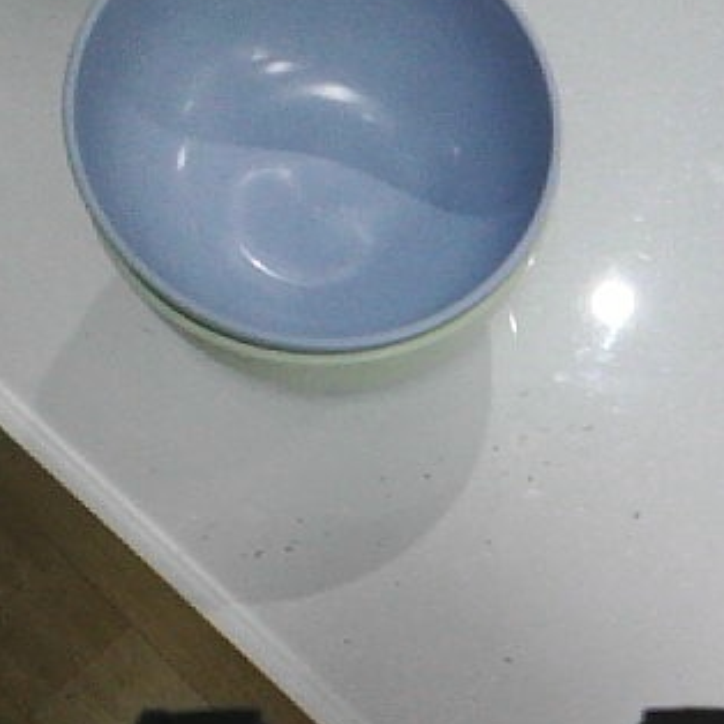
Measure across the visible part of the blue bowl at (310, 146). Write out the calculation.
Physical span ≈ 13.2 cm
Edges: (70, 157), (552, 157)
Span in pixels = 552 - 70 = 482 px
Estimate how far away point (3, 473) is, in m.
1.191
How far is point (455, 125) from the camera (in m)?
0.355
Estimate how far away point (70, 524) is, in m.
1.172
